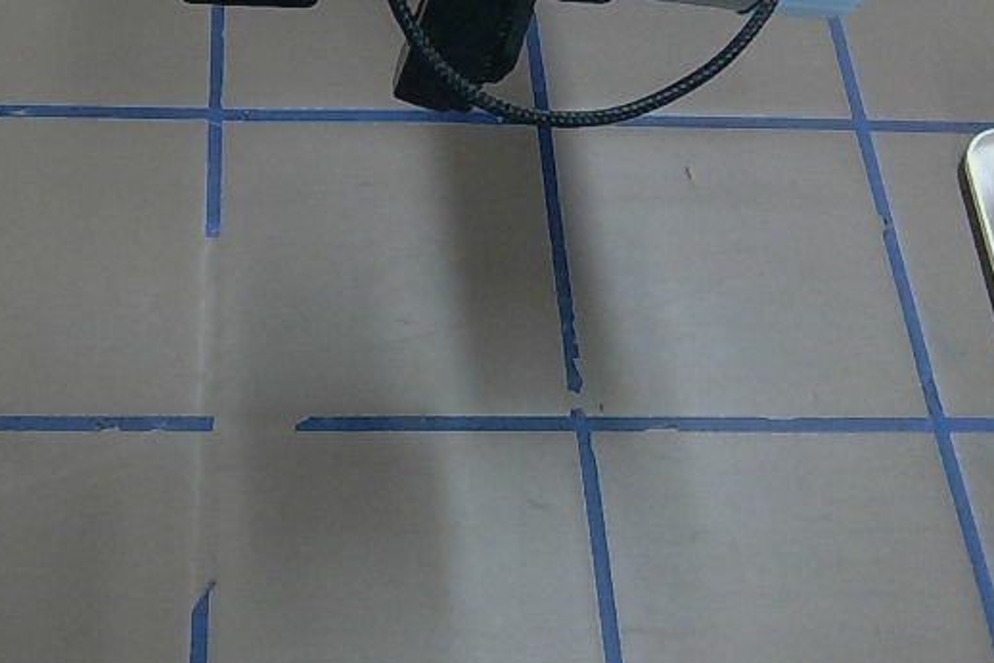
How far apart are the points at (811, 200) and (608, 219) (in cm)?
14.9
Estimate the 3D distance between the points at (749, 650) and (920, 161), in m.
0.396
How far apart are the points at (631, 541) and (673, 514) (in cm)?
3.3
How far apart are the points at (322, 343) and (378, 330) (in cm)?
3.8
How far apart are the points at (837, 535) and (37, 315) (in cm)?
53.1
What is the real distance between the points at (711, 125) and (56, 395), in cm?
51.1
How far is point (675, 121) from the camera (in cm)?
98.4
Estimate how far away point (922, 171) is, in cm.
97.5
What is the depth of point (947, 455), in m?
0.864
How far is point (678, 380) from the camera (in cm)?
88.1
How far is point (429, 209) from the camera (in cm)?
94.0
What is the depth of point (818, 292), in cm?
92.2
